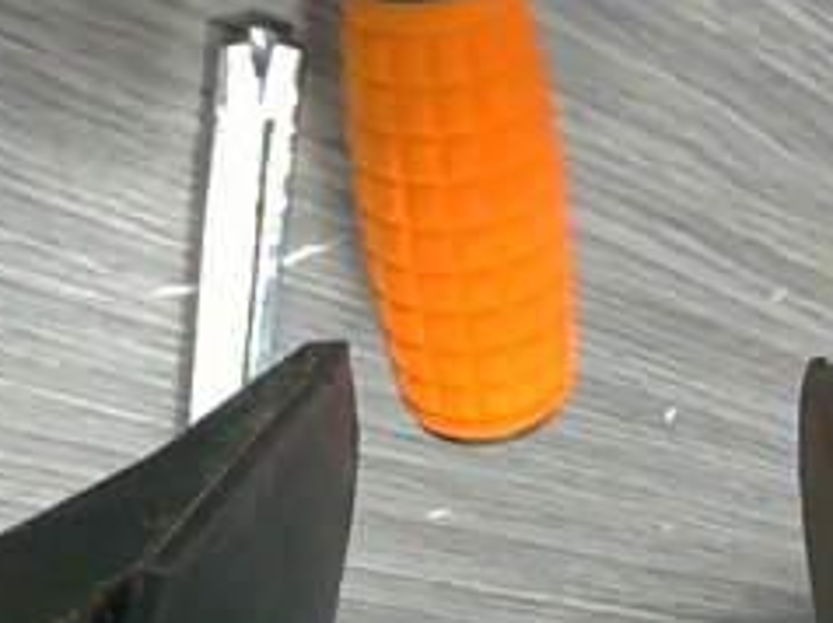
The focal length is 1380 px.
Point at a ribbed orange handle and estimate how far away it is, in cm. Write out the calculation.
Pixel: (446, 103)
Opposite edges: (362, 224), (562, 193)
Span in the image = √((562 - 362)² + (224 - 193)²) = 202 px
Real span ≈ 2.5 cm
Depth = focal length · real span / span in the image = 1380 · 2.5 / 202 = 17.1 cm
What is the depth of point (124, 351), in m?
0.18
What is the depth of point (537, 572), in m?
0.24
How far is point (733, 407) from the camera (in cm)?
24.1
